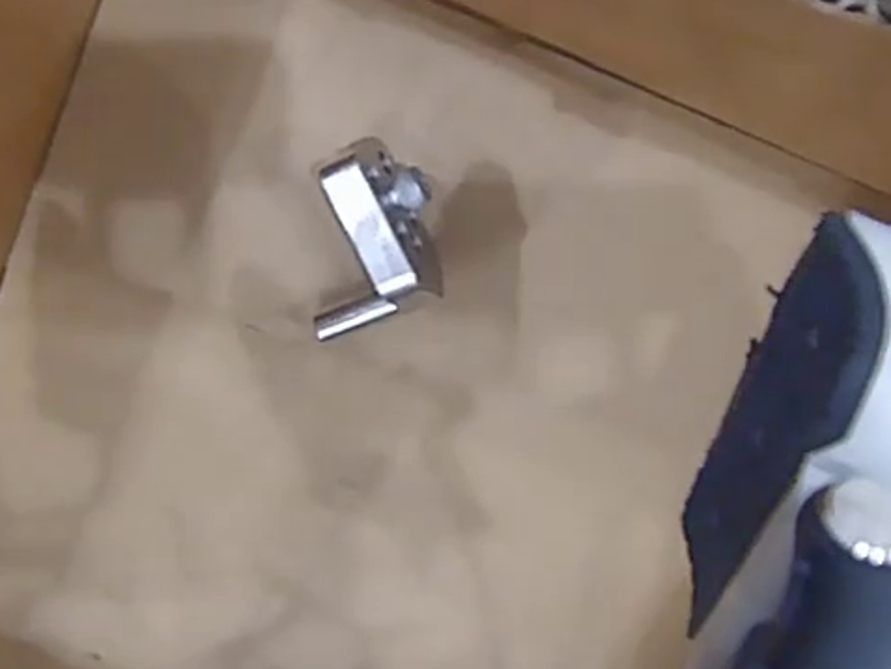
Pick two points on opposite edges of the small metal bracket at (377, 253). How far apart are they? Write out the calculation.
True size ≈ 4.5 cm
Endpoints: (377, 141), (377, 322)
Apparent size = 322 − 141 = 181 px
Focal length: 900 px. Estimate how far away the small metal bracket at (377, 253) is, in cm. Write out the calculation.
Distance = focal length × true size ÷ apparent size = 900 × 4.5 ÷ 181 = 22.4 cm
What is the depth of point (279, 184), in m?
0.230
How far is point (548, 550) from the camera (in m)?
0.248
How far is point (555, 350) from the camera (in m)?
0.238
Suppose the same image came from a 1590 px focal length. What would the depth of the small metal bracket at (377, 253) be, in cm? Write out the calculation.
Distance = focal length × true size ÷ apparent size = 1590 × 4.5 ÷ 181 = 39.5 cm
